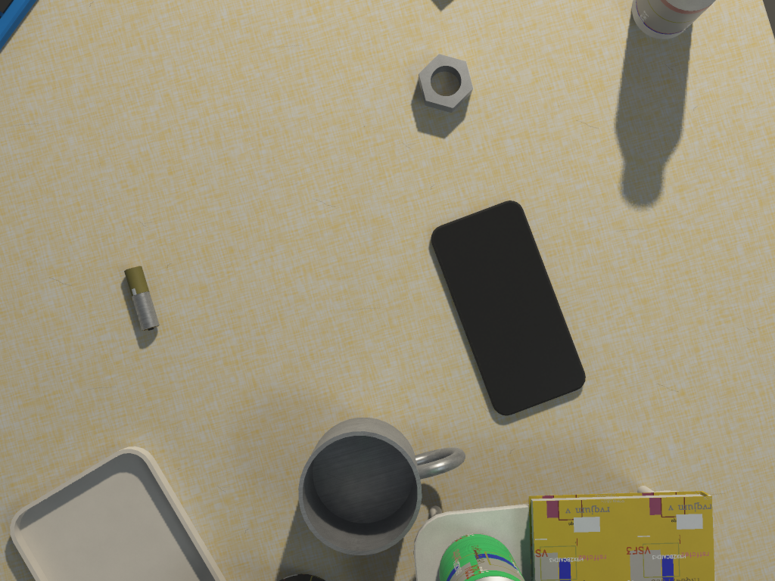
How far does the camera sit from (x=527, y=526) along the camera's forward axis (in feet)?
2.497

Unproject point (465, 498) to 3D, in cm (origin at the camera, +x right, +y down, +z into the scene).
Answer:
(6.3, 16.7, 87.0)

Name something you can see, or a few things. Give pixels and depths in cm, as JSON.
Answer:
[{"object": "mug", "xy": [366, 485], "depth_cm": 86.6}, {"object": "nut", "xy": [452, 68], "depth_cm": 86.1}]

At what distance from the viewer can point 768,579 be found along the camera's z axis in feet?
2.848

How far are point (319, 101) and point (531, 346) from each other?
260 millimetres

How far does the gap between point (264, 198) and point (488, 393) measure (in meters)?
0.238

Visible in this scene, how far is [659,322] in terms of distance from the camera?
87.3 centimetres

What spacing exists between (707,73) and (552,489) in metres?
0.357

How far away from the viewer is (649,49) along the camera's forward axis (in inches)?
34.59

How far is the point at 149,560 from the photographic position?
2.840 ft

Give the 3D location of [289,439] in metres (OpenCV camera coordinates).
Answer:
(-0.078, 0.120, 0.871)

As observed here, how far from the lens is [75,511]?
867 millimetres

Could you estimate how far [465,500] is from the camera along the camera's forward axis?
2.853 ft

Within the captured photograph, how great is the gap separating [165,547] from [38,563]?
0.102m

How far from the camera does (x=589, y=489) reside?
0.870 meters

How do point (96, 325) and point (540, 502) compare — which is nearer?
point (540, 502)

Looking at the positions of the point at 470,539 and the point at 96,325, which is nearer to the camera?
the point at 470,539
